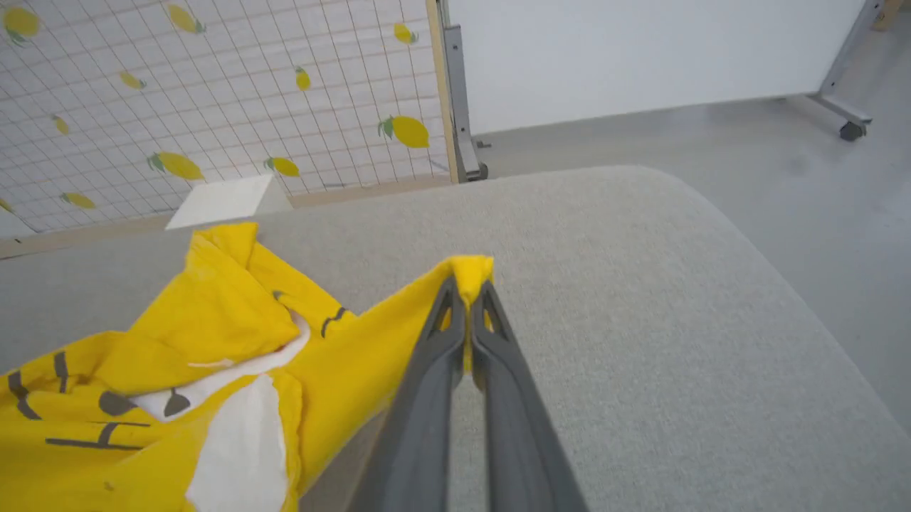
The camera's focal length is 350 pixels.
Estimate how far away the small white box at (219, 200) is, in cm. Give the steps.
Actual size ≈ 25.0 cm
Edge pixels: (179, 207), (282, 191)
Size in pixels = √((282 - 179)² + (207 - 191)²) = 104 px
Depth = focal length · actual size / size in pixels = 350 · 25.0 / 104 = 84.1 cm
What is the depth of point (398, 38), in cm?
71.5
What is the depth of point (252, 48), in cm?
70.0
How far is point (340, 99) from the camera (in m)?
0.793
